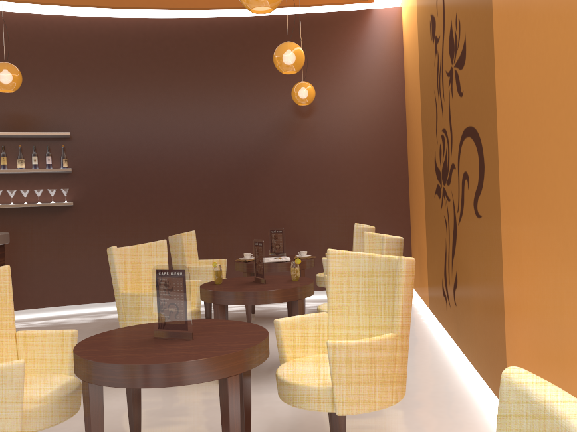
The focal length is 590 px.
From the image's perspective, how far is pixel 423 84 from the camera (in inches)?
235

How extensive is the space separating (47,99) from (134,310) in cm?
423

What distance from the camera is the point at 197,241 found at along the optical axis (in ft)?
25.7

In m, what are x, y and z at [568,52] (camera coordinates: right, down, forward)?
(1.01, -0.59, 2.12)

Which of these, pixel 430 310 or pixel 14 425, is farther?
pixel 430 310

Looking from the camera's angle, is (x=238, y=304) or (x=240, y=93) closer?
(x=238, y=304)

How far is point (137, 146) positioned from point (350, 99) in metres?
2.88

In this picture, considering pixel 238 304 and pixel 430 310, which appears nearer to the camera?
pixel 238 304

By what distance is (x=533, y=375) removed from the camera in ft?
2.76

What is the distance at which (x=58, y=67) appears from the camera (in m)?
7.45

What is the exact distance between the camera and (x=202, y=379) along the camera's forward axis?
2.32m

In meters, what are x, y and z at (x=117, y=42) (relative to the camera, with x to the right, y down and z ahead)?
(-2.23, -2.27, 7.64)

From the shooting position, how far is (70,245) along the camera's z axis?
7.51 meters

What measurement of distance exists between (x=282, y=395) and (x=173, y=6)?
611 centimetres

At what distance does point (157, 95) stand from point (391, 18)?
324 centimetres

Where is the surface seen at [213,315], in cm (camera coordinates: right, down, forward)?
(-89, 117, 694)

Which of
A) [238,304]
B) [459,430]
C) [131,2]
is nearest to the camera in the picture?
[459,430]

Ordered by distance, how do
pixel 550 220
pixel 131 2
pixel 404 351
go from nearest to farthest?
pixel 550 220 → pixel 404 351 → pixel 131 2

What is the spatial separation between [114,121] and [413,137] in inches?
150

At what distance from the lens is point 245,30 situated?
7824mm

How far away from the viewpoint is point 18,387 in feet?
7.92

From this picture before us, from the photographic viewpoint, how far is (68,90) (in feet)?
24.6

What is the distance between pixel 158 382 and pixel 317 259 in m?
5.66
